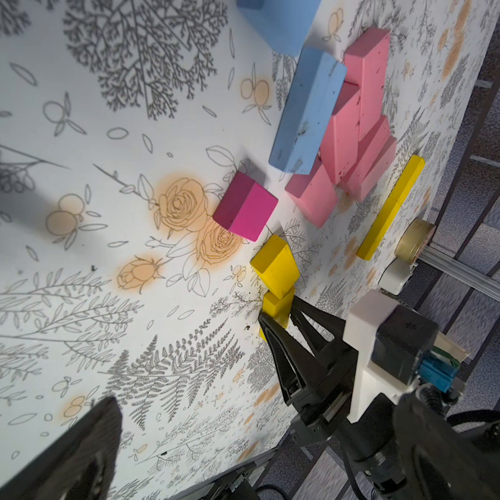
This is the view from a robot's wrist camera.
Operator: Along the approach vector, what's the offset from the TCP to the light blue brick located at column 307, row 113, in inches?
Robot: Around 4.2 inches to go.
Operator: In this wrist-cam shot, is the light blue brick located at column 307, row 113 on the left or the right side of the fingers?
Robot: Right!
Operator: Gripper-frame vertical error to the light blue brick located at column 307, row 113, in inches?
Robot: The TCP, moving up or down in the gripper frame to center on the light blue brick located at column 307, row 113, needs to go 3.2 inches up.
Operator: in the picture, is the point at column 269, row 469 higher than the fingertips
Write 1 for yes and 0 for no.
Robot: 0.
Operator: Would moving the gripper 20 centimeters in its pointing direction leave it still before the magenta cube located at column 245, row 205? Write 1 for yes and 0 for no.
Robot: 0
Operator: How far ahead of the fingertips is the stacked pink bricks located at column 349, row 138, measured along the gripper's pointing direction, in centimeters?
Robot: The stacked pink bricks located at column 349, row 138 is 15.4 centimeters ahead.
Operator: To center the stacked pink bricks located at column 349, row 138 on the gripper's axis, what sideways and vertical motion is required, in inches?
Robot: To line the gripper up with the stacked pink bricks located at column 349, row 138 in its own frame, it should move 2.7 inches to the right and 2.5 inches up.
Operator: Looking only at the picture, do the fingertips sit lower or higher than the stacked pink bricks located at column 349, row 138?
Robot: The fingertips are lower in the picture.
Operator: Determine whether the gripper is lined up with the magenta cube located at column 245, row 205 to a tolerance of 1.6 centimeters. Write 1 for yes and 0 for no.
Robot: 0
